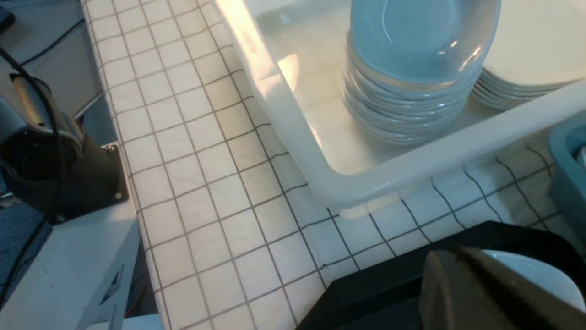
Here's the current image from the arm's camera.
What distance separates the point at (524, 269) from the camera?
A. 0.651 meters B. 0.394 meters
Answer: B. 0.394 meters
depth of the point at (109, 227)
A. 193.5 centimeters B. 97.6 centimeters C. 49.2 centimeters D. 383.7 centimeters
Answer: C. 49.2 centimeters
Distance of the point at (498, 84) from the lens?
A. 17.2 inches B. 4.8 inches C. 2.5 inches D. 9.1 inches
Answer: A. 17.2 inches
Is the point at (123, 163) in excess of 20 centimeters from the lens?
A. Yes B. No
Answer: A. Yes
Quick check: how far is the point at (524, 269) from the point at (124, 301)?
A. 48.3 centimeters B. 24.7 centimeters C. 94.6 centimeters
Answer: A. 48.3 centimeters
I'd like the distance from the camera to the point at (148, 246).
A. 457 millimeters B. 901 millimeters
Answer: A. 457 millimeters
